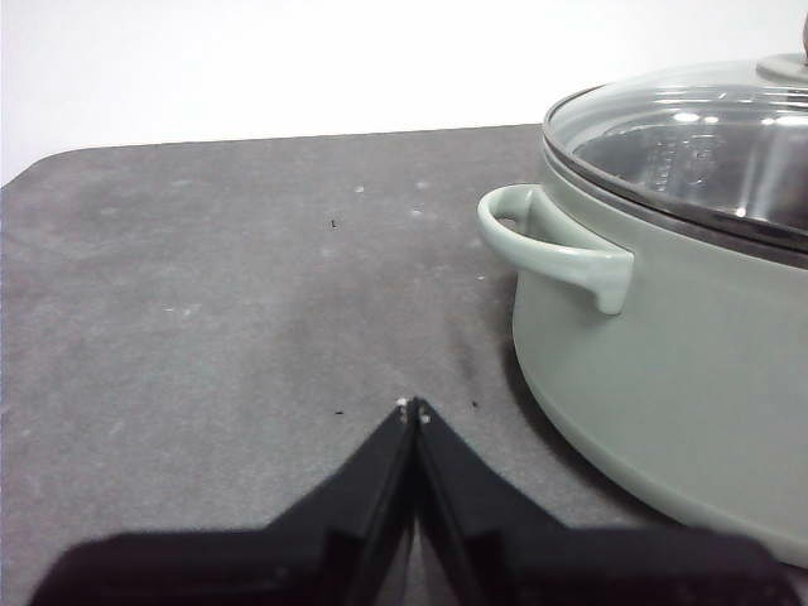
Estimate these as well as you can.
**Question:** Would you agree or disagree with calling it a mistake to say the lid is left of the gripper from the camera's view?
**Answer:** Agree.

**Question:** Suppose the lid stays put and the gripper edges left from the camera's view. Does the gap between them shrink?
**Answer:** No.

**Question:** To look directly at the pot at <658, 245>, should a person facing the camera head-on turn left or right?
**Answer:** Left.

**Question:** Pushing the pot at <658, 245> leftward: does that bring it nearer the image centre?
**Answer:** Yes.

